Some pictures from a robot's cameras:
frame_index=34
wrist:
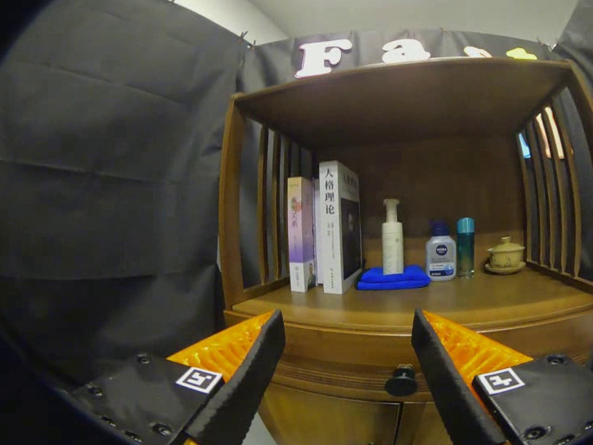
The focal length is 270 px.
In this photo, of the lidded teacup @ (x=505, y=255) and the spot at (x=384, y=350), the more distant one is the lidded teacup @ (x=505, y=255).
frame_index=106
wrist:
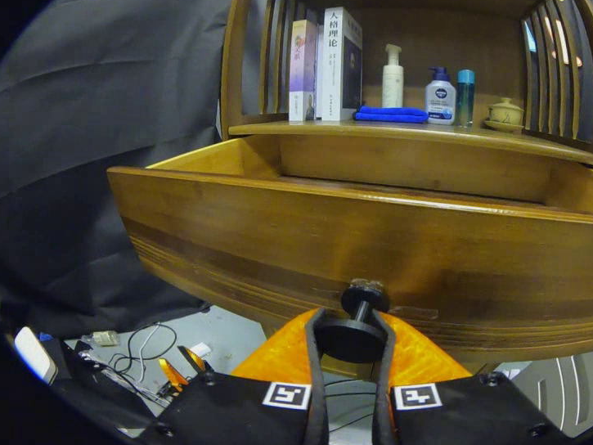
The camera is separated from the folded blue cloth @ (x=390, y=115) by 42.1 cm.
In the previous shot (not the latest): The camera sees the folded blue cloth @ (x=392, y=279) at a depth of 44.7 cm.
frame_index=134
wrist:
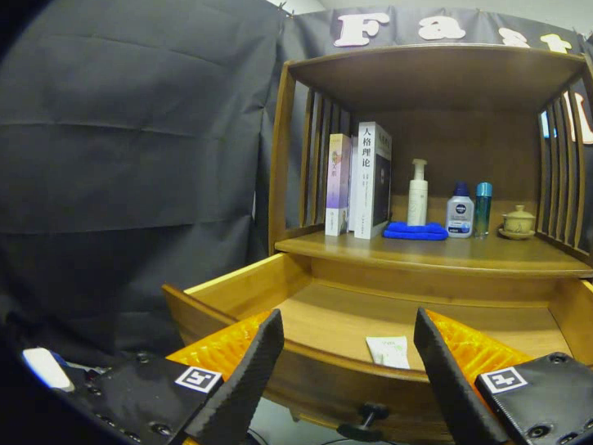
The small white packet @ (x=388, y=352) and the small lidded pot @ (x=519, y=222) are 43.0 cm apart.
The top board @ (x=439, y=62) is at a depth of 34.3 cm.
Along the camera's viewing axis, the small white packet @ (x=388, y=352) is 28.7 cm out.
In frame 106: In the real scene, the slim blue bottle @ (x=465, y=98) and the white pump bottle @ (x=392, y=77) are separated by 15.5 cm, point to point.
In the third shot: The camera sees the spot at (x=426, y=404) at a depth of 13.8 cm.
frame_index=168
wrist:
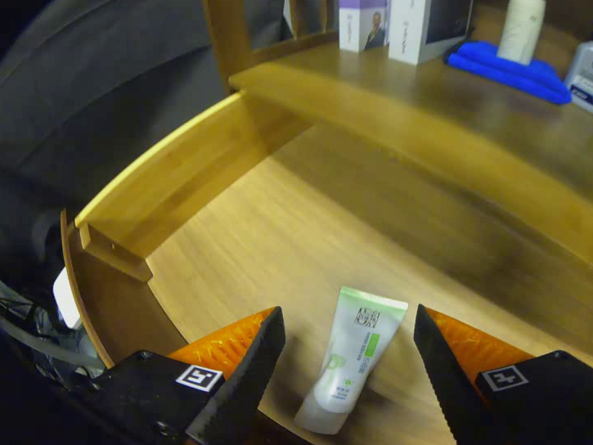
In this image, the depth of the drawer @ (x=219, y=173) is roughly 27.0 cm.
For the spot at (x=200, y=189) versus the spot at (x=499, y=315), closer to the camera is the spot at (x=499, y=315).
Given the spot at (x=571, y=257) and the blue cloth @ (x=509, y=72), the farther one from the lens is the blue cloth @ (x=509, y=72).
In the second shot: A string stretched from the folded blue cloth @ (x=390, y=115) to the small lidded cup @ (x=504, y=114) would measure 24.1 cm.
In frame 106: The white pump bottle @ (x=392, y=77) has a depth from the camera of 43.4 cm.
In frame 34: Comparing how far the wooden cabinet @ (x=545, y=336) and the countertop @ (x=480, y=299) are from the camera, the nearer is the wooden cabinet.
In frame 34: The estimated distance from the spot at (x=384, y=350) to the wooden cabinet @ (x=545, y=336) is 20.8 cm.
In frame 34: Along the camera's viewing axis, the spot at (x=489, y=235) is 50.6 cm out.
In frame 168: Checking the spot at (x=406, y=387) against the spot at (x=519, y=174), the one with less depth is the spot at (x=519, y=174).
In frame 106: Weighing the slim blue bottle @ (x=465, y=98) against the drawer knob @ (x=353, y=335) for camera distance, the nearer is the drawer knob.
